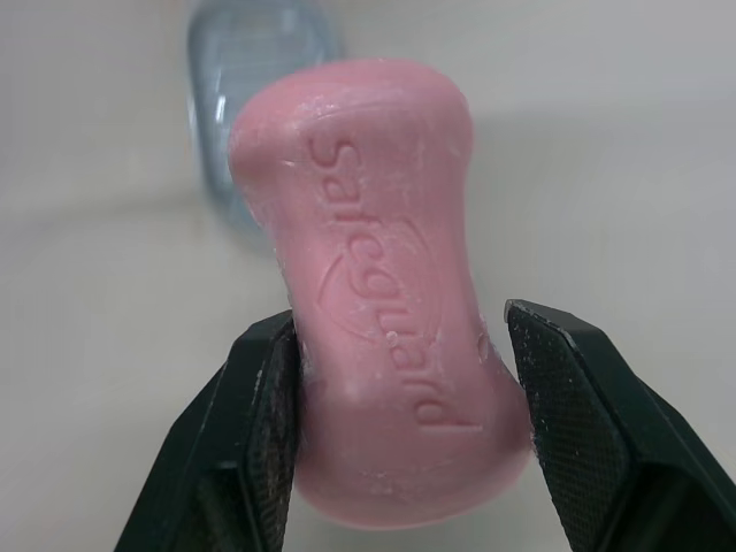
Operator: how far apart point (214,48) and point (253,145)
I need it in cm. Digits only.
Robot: 12.2
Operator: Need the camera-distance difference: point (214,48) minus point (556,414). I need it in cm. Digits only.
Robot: 9.7
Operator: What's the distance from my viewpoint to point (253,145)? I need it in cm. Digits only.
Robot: 8.0
